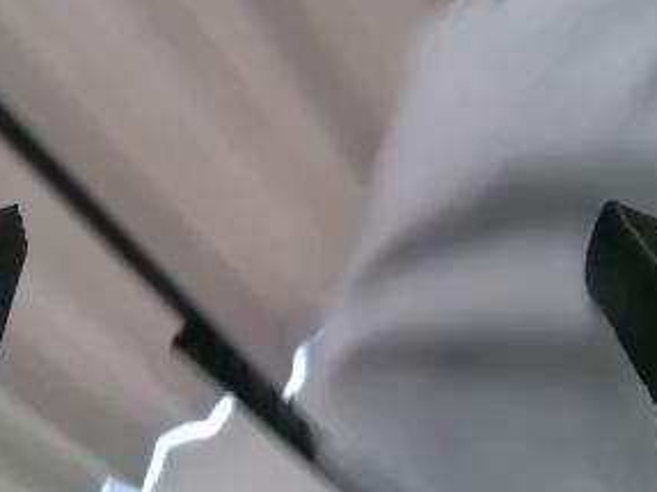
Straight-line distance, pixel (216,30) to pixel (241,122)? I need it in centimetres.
16

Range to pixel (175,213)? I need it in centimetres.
130

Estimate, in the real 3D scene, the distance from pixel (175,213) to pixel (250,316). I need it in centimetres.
28

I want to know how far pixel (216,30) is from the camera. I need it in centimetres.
113

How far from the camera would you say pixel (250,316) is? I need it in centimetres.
145

